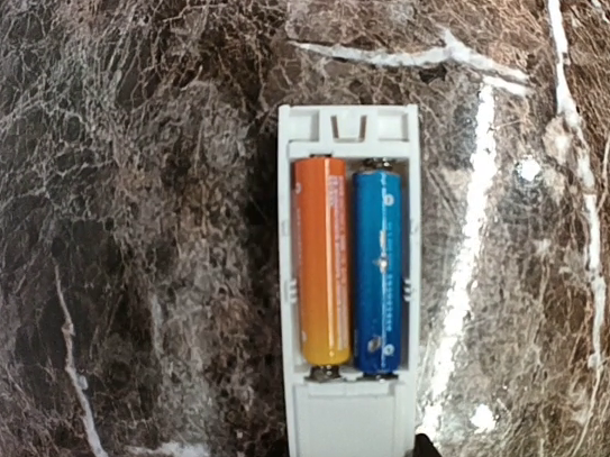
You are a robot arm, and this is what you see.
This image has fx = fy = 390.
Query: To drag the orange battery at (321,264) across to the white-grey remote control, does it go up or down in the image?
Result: down
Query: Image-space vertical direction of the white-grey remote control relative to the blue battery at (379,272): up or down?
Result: down
